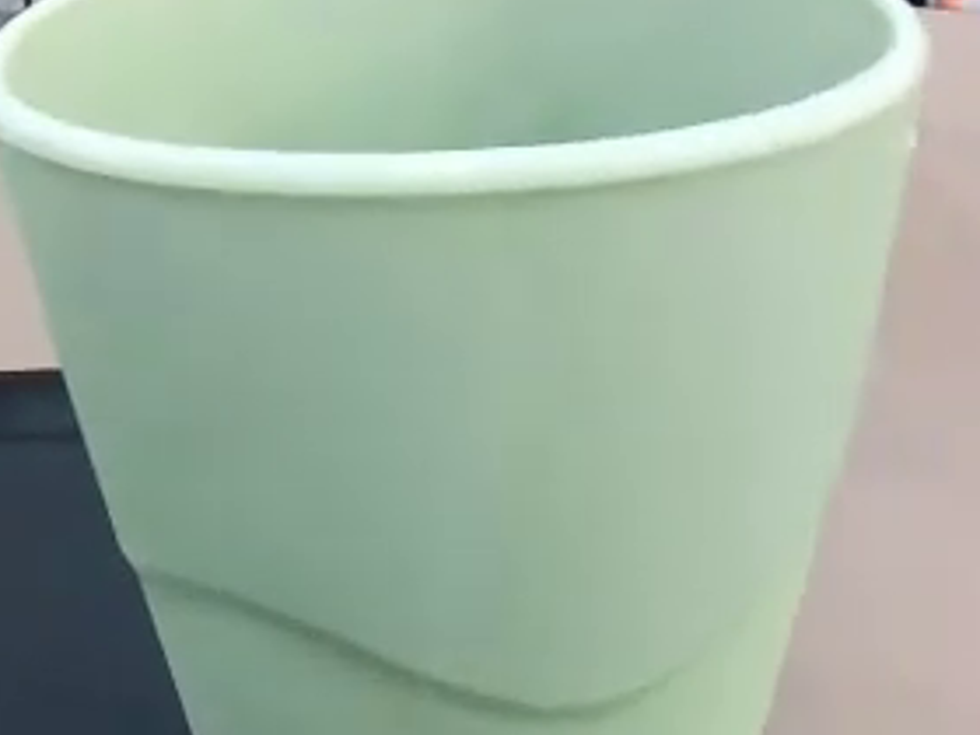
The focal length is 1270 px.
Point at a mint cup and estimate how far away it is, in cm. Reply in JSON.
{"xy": [460, 229], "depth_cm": 7.8}
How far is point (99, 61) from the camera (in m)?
0.125
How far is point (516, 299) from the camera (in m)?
0.080
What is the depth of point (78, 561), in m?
0.299
